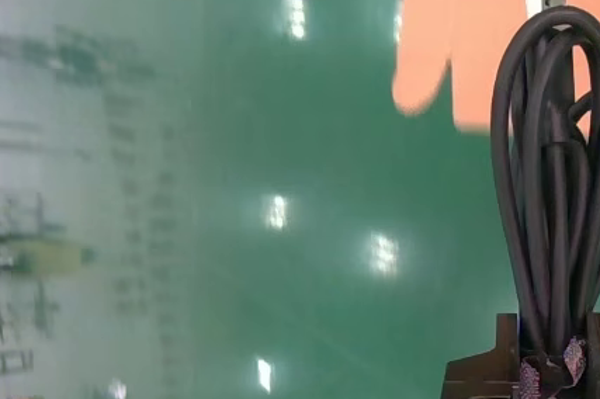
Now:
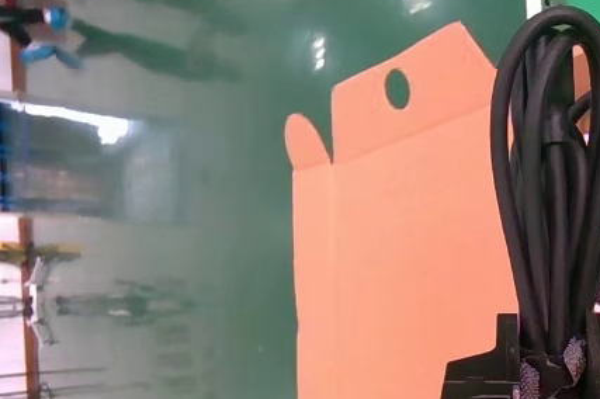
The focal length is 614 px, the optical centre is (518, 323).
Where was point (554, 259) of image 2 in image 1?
moved
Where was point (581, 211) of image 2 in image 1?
moved
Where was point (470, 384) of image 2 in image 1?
on the gripper
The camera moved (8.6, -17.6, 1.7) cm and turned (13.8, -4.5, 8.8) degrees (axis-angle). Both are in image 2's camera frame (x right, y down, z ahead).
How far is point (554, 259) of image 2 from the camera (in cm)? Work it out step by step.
Same point in image 1: it moved, so can't triangulate
Depth by eye ≈ 15.2 cm
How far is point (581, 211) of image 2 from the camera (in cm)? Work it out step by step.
Same point in image 1: it moved, so can't triangulate
Depth by eye ≈ 15.1 cm
